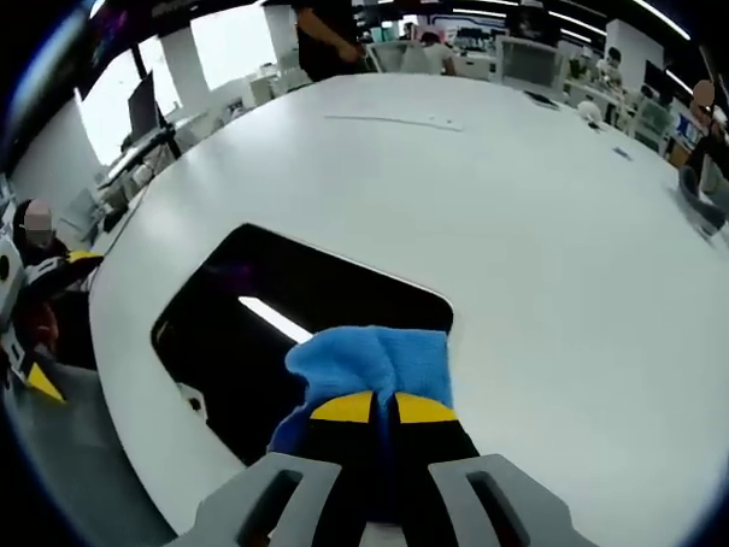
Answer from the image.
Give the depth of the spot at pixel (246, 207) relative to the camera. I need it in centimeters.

That's 27.8 centimeters.

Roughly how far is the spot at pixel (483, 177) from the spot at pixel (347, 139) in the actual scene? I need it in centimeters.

Looks like 21.7 centimeters.

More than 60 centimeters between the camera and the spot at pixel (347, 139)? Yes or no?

no

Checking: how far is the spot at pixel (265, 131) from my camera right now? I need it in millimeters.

Approximately 478 millimeters.

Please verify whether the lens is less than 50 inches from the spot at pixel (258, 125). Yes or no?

yes

